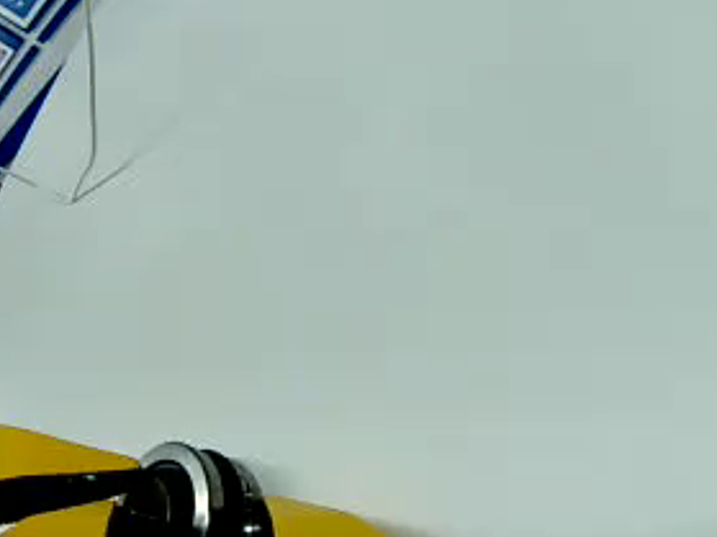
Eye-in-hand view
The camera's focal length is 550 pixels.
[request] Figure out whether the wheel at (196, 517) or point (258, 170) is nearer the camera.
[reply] wheel at (196, 517)
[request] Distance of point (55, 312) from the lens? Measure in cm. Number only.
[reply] 27.8
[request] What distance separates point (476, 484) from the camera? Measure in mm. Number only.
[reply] 101
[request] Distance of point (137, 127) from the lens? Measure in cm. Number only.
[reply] 33.7
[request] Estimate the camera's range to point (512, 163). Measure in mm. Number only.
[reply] 133
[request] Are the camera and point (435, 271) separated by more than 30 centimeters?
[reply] no
